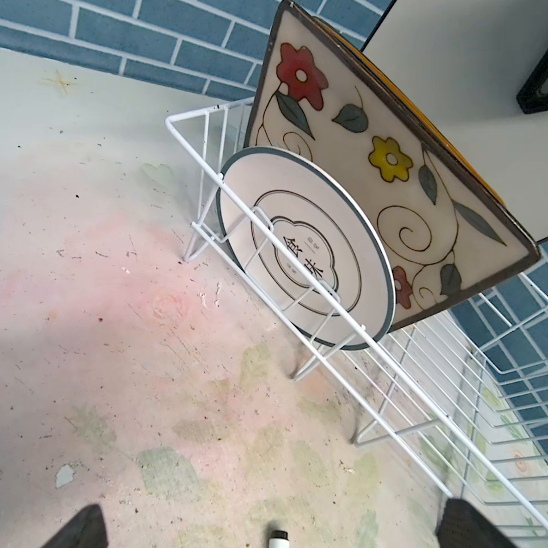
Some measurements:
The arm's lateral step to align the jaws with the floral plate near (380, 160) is 8 centimeters to the right.
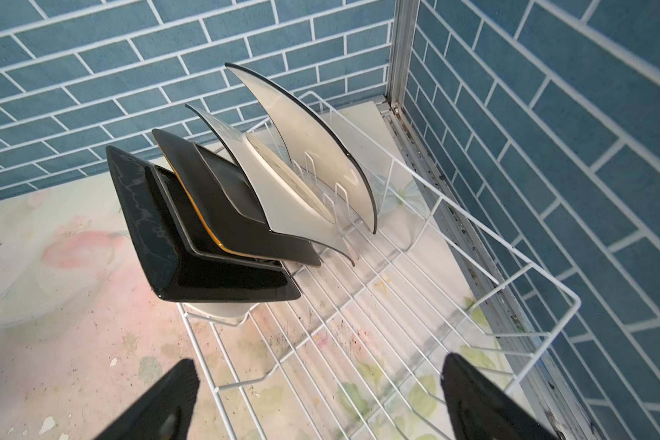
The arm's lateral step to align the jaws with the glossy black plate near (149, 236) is 13 centimeters to the left.
